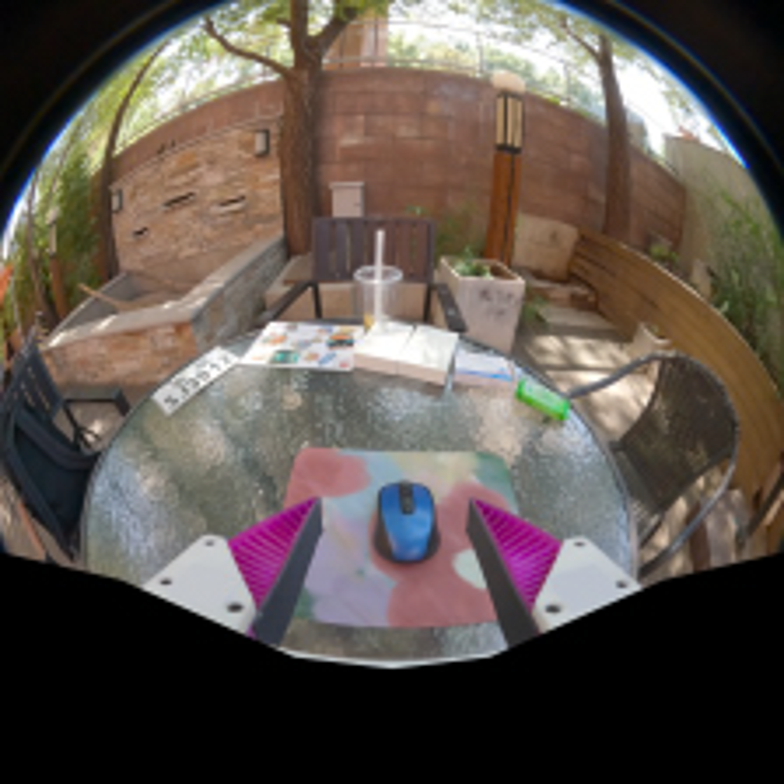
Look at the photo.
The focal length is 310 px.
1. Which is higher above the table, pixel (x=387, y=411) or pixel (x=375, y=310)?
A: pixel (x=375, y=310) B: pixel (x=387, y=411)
A
